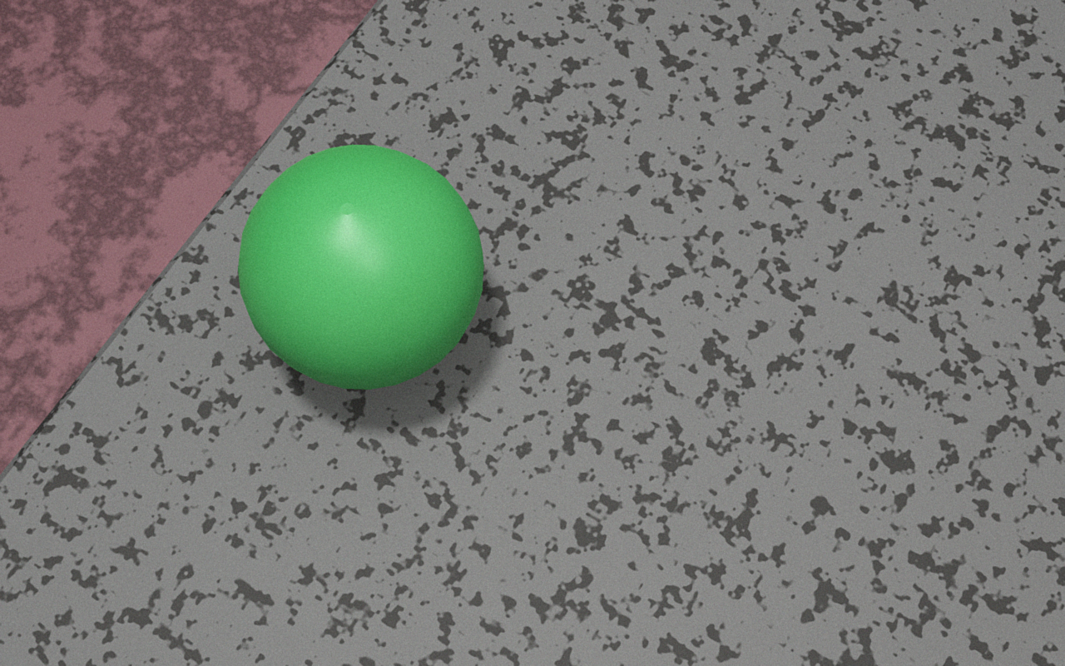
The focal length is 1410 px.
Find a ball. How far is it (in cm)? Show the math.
Position in the image: (360, 266)
Edges: (251, 210), (469, 323)
Span in pixels = √((469 − 251)² + (323 − 210)²) = 246 px
Physical span ≈ 3.9 cm
Depth = focal length × physical span ÷ span in pixels = 1410 × 3.9 ÷ 246 = 22.4 cm
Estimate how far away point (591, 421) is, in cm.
24.1
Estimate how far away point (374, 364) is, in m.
0.219
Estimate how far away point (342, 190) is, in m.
0.214
